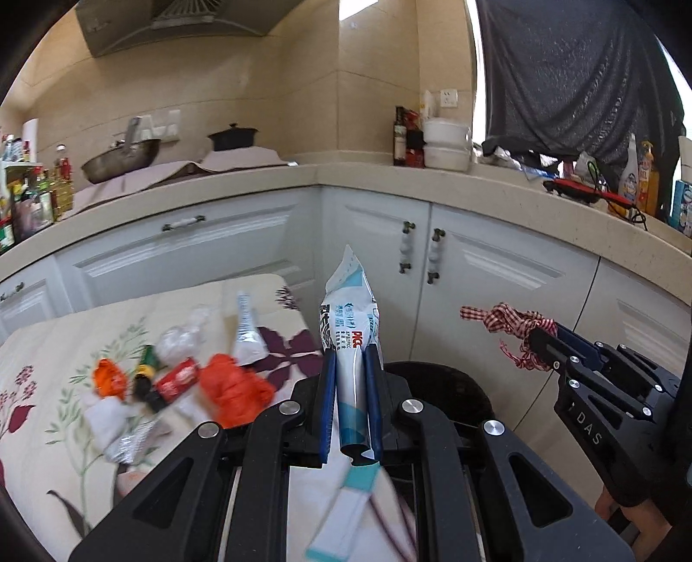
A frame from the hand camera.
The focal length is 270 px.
Camera-to-surface at column 332, row 333 range, in millimetres? Format: JSON
=> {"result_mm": 131}
what is distance between the surface at column 427, row 126 and the surface at column 332, row 333
(Unit: millimetres) Format: JSON
=> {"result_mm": 939}
Hey, which is nearer the camera, the surface at column 474, row 274 or the surface at column 356, row 411? Format: JSON
=> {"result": "surface at column 356, row 411"}
Which is the closer of the two, the surface at column 457, row 224 or the surface at column 209, row 419? Format: JSON
=> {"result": "surface at column 209, row 419"}
Farther one, the surface at column 323, row 493 or the surface at column 427, row 126? Format: JSON
=> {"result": "surface at column 427, row 126"}
